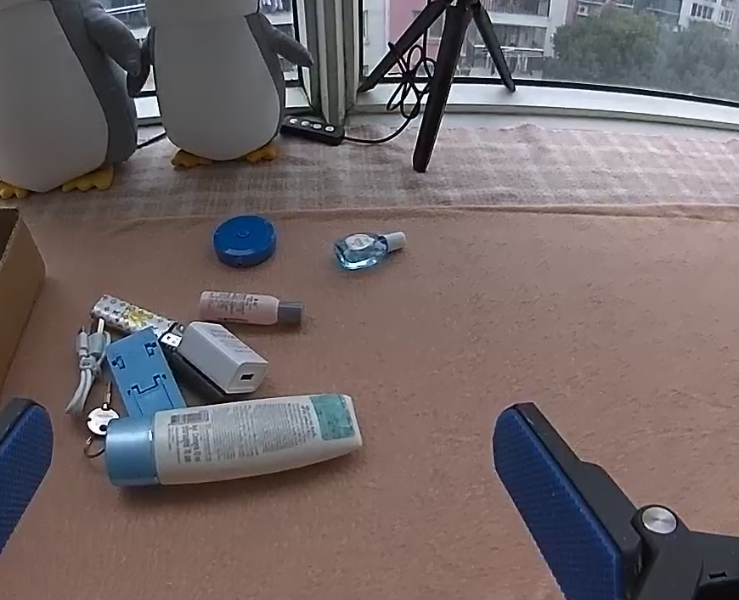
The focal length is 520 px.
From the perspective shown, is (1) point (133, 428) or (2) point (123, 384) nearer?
(1) point (133, 428)

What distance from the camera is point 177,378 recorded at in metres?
0.321

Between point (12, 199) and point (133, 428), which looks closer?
point (133, 428)

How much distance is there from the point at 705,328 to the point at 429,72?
1.139 feet

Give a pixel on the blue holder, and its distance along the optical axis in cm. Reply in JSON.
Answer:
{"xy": [141, 372], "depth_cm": 31.0}

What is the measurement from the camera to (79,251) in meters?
0.398

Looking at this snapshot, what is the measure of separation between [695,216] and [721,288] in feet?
0.331

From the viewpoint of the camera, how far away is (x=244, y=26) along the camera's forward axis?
40.4 centimetres

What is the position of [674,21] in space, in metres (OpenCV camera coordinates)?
(0.425, -0.345, 0.540)

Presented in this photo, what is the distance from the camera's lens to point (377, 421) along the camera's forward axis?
0.314m

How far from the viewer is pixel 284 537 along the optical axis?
0.261m

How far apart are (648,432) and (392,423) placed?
0.175m

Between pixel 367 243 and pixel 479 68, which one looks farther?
pixel 479 68

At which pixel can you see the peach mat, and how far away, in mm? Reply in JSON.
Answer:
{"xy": [523, 325], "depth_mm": 368}

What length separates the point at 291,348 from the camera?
0.347 metres

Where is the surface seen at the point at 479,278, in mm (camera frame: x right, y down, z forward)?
(85, -15, 397)

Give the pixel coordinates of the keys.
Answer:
(98, 422)

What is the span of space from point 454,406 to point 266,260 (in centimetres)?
18.2

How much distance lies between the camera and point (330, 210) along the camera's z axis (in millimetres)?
439

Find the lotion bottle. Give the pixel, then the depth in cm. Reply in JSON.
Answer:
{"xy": [234, 437], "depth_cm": 27.1}

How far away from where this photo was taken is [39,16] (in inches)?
13.62
